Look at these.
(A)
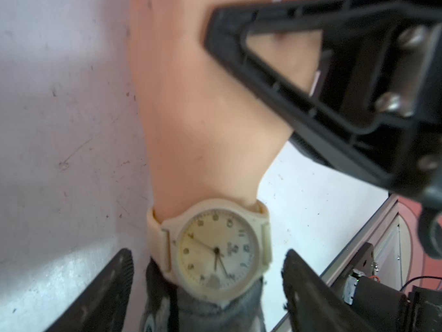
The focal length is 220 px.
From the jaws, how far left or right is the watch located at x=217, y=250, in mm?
right: 6 mm
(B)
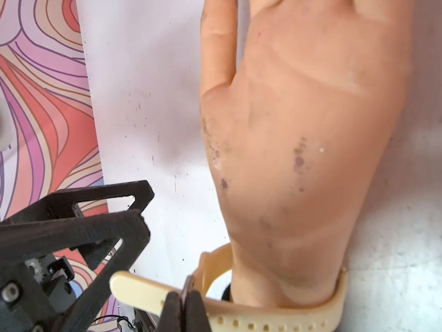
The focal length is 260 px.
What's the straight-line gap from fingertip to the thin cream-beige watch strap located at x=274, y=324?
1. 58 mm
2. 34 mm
2
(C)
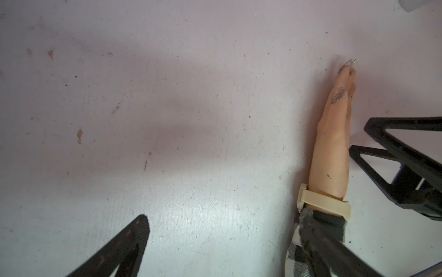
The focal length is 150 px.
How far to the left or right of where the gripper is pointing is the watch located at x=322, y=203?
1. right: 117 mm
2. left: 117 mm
1
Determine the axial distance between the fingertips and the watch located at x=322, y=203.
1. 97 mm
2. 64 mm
2
